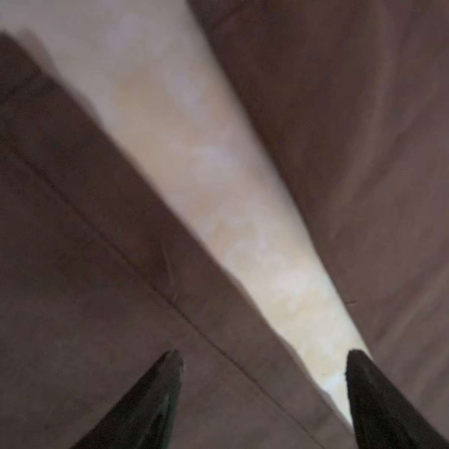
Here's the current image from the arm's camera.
Operator: State the distance between the gripper fingertips and the brown cloth at (369, 83). Roughly is fine.
Robot: 6 in
